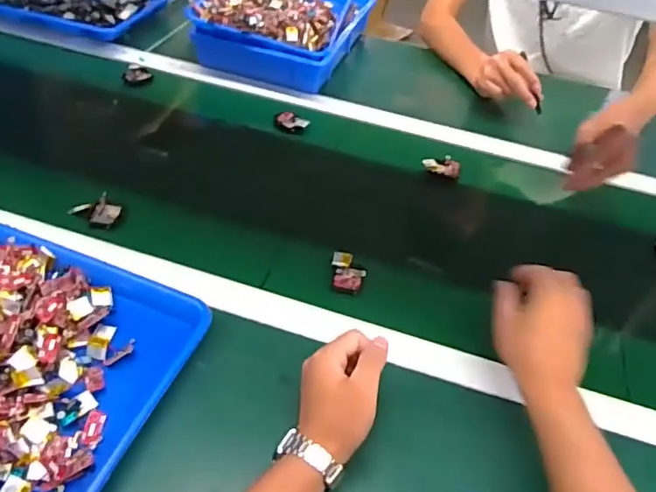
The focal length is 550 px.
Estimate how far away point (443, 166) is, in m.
0.814
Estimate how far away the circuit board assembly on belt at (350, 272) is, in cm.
64.9
